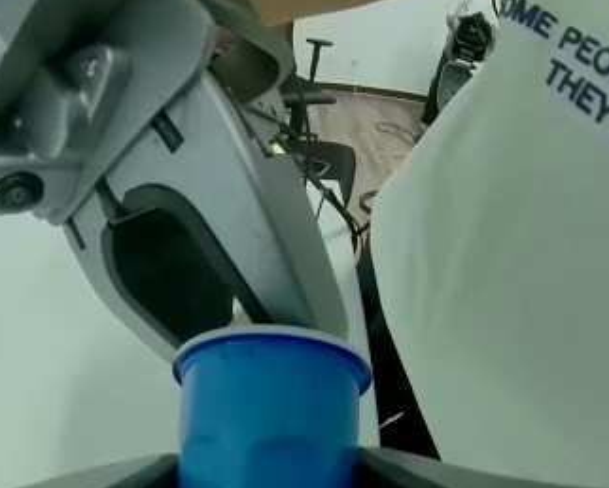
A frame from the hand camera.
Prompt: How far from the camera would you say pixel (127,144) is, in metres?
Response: Approx. 0.071 m

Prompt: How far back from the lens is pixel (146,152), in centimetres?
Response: Approx. 7.1 cm

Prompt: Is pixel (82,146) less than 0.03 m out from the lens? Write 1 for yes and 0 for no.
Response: 0

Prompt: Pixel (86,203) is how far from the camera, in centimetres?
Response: Approx. 8.7 cm

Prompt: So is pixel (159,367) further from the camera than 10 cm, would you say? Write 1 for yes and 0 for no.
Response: 1

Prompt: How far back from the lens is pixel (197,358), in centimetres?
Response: Approx. 8.7 cm

